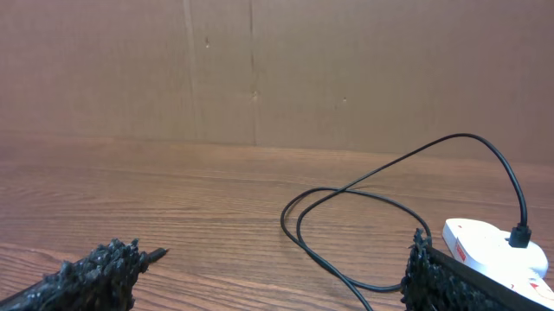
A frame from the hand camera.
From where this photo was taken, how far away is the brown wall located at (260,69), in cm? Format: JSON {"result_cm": 59.6}
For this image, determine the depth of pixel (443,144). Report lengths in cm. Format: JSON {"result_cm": 58.5}
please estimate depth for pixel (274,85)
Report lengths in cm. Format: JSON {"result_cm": 60.2}
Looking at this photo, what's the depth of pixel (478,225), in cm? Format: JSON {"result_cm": 35.0}
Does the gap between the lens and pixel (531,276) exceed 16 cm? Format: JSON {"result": true}
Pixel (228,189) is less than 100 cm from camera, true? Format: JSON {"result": true}
